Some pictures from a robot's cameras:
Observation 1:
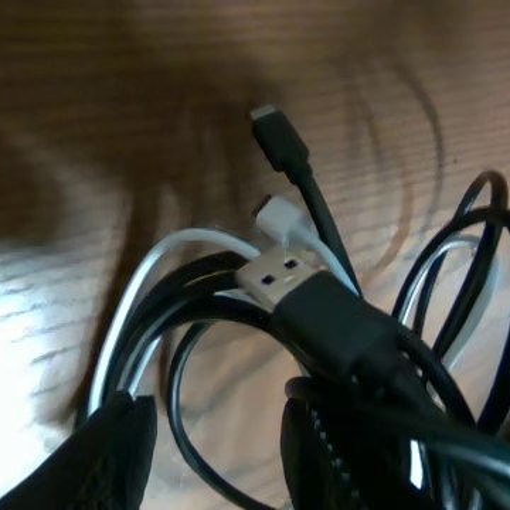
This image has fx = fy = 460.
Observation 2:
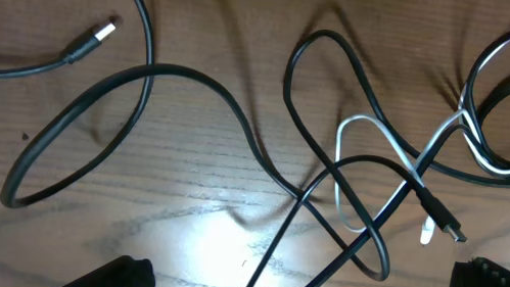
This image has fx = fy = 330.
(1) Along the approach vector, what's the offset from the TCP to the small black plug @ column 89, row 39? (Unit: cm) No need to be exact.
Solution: 14 cm
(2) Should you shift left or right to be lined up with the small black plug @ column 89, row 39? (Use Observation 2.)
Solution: left
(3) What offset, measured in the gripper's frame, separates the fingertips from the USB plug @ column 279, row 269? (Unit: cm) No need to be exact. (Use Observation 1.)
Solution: 1 cm right, 3 cm up and 2 cm forward
